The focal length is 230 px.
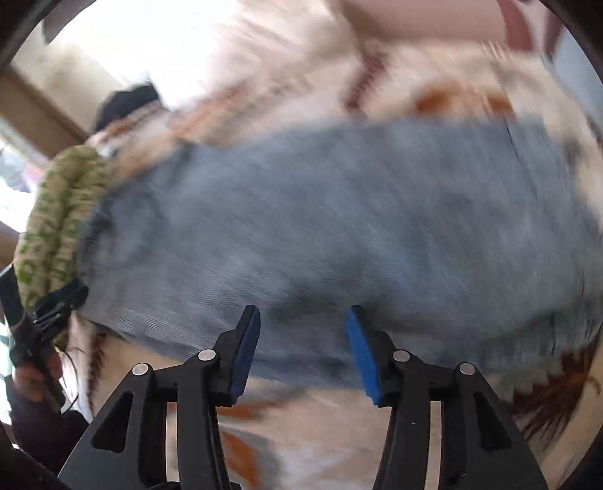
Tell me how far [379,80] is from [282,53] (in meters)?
0.168

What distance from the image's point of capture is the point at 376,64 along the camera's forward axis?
227 millimetres

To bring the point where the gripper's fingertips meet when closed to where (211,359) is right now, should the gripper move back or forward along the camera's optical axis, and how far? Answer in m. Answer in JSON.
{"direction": "back", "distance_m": 0.056}

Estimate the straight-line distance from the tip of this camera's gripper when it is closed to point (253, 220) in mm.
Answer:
72

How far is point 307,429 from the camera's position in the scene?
0.101 m

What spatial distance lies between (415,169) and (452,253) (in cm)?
6.1

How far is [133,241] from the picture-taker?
20.5 cm

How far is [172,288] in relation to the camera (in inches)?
6.01

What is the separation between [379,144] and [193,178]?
17.2 cm

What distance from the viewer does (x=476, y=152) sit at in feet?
0.383

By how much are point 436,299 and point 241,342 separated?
0.308 feet

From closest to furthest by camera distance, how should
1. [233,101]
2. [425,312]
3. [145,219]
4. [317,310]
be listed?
[425,312] < [317,310] < [145,219] < [233,101]

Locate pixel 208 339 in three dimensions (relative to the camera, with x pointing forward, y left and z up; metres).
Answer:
(0.132, 0.058, -0.057)

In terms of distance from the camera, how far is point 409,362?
66 mm

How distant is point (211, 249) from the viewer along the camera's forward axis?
159 millimetres

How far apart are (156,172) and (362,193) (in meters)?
0.239

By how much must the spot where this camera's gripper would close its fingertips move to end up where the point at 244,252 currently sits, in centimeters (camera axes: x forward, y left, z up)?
(1.7, 3.7, 3.5)

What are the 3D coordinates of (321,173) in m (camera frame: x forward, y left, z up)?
(0.150, -0.015, 0.052)

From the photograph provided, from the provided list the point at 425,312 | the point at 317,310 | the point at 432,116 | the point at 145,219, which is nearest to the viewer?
the point at 425,312

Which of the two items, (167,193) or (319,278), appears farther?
(167,193)

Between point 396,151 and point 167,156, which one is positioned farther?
point 167,156

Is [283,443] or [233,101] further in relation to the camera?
[233,101]

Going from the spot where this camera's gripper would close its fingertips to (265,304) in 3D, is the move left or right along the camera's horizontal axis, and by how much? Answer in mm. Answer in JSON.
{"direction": "left", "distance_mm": 20}

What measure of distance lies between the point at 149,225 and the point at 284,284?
174 millimetres

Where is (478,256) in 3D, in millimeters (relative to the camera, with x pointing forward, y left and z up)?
(97, -96, -3)

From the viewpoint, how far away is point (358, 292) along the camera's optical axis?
116mm

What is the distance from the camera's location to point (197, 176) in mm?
203
